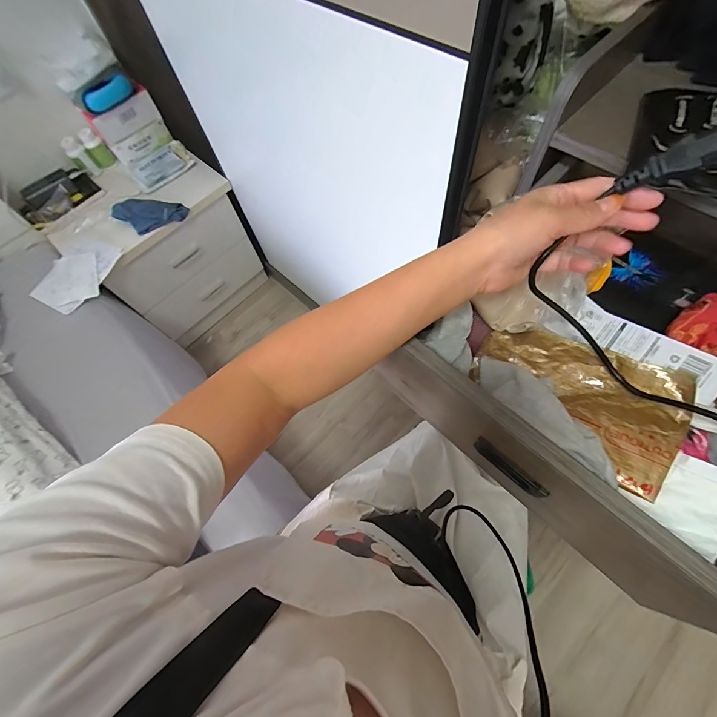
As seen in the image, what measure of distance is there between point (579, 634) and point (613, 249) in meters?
1.08

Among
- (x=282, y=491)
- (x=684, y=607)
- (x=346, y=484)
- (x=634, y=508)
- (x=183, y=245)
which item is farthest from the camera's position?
(x=183, y=245)

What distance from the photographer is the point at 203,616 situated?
189mm

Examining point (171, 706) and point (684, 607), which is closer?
point (171, 706)

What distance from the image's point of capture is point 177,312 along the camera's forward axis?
1185 millimetres

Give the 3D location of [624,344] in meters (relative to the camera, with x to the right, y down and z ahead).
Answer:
(0.277, -0.014, 0.355)

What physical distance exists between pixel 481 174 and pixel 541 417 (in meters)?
0.41

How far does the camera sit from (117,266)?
0.92m

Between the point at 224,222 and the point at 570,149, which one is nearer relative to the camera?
the point at 570,149

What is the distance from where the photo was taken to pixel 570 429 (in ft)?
0.98

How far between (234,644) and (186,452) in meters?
0.11

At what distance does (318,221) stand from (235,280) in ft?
1.67

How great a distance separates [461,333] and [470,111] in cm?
22.7

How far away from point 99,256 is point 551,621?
153.3cm

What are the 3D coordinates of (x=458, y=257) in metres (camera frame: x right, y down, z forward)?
(0.078, -0.079, 0.266)

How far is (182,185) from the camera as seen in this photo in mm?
1060

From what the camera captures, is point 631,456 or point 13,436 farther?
point 13,436

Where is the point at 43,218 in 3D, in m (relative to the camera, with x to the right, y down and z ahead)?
(-0.898, -0.398, 0.975)

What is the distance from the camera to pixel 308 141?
131.8 cm

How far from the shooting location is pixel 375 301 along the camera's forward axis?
283mm

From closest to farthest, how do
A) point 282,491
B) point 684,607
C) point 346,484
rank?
point 684,607 < point 346,484 < point 282,491

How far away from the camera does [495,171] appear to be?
53.3 centimetres

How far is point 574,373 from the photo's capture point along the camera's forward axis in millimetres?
346
